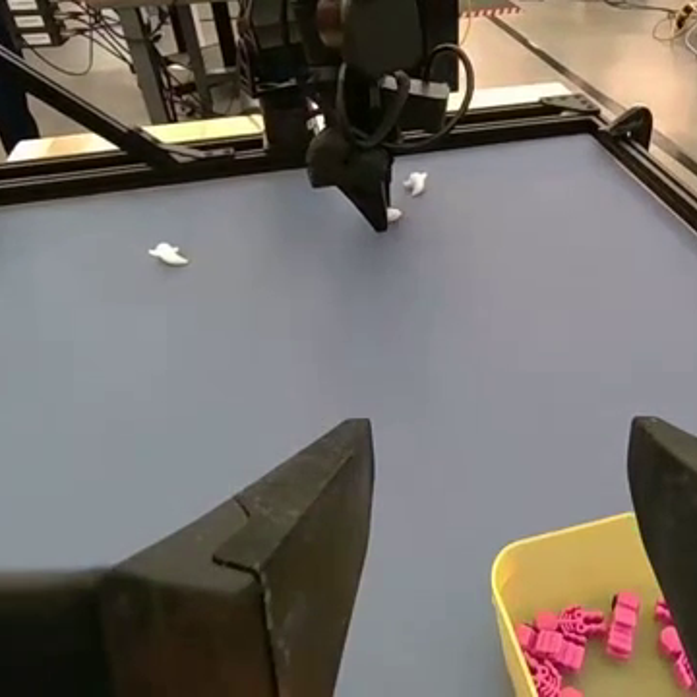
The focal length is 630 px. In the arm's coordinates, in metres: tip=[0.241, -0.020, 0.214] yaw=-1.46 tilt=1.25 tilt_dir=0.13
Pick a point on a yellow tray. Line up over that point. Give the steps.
Yellow tray: at (597, 560)
Going straight down, the gripper lands: below the picture
Gap right in the picture ~ 0.054 m
Gap up in the picture ~ 0.093 m
Picture right, in the arm's axes = (cos(yaw), sin(yaw)) = (cos(-1.46), sin(-1.46)) = (0.111, -0.994)
Picture up, in the arm's axes = (-sin(yaw), cos(yaw)) = (0.994, 0.111)
Move = gap right * picture right + gap up * picture up = 0.054 * (0.111, -0.994) + 0.093 * (0.994, 0.111) = (0.098, -0.043) m
New position = tip + move = (0.241, -0.020) + (0.098, -0.043) = (0.339, -0.063) m
Length of the move = sqrt(0.098**2 + (-0.043)**2) = 0.107 m
Lined up before the move (within 0.02 m)? 0.107 >= 0.02, so no
